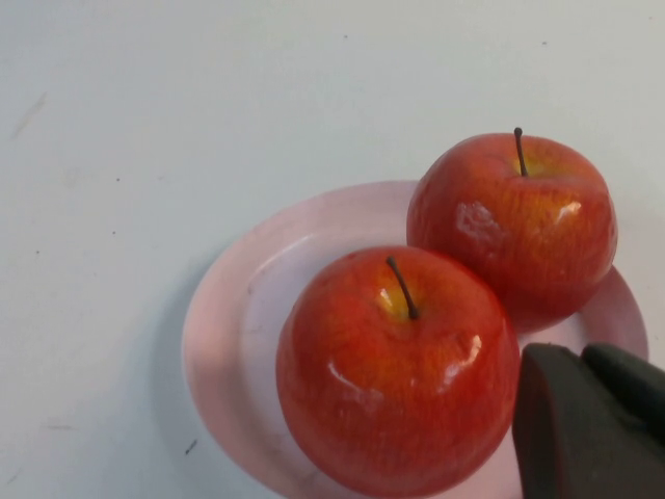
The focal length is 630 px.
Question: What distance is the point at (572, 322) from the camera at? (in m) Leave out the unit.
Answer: 0.279

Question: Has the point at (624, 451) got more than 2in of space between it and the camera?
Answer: yes

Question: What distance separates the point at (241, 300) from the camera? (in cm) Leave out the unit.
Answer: 30.3

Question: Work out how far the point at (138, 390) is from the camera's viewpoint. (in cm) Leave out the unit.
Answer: 27.9

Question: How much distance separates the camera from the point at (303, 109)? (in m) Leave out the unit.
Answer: 0.445

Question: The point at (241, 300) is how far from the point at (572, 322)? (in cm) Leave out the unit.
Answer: 15.2

